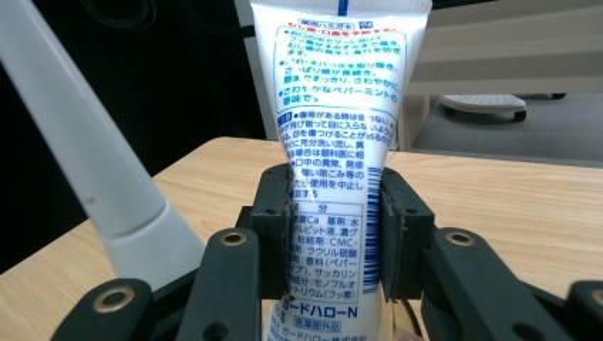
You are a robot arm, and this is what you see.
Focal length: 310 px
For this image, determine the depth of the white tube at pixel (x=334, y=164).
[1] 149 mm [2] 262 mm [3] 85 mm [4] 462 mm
3
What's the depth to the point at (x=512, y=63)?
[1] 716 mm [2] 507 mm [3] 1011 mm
3
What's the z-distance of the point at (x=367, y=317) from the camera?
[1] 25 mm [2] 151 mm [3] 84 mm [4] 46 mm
3
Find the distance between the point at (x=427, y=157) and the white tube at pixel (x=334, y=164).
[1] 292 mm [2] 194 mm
1
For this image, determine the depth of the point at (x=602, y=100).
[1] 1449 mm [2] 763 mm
1
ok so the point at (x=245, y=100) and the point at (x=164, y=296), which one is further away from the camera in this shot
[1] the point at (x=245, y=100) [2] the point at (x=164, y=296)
1
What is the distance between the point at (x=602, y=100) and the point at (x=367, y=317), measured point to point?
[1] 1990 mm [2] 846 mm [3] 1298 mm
1
